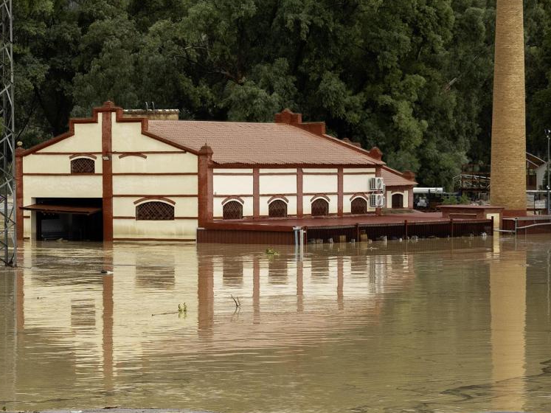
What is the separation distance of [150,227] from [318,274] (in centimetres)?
1929

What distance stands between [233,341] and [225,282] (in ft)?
47.8

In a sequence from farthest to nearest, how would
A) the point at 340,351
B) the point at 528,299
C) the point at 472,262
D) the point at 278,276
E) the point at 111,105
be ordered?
the point at 111,105, the point at 472,262, the point at 278,276, the point at 528,299, the point at 340,351

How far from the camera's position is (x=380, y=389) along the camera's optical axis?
22.0 metres

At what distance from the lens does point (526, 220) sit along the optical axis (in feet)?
240

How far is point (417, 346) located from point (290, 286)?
1382 centimetres

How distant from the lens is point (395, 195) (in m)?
76.8

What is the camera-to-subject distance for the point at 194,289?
130 ft

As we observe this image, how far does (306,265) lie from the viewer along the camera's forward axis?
4964 cm

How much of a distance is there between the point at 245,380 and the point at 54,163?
4454 centimetres

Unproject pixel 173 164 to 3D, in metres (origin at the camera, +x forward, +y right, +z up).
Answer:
(63.12, -4.42, 1.85)

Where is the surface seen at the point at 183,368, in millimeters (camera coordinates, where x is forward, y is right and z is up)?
(23967, -1522, -2686)

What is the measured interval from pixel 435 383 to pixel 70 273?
2496 cm

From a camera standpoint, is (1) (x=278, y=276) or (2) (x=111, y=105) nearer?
(1) (x=278, y=276)

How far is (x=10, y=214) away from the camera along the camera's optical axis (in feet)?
208

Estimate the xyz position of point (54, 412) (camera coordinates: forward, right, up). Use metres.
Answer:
(19.12, -2.93, -2.75)

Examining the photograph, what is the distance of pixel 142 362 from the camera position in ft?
81.3

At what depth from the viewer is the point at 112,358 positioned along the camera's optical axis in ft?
83.2

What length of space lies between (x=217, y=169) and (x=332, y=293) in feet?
81.2

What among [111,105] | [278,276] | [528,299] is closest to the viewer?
[528,299]

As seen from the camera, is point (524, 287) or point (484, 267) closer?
point (524, 287)

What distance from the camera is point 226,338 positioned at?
28283 mm

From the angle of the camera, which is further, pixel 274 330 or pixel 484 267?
pixel 484 267
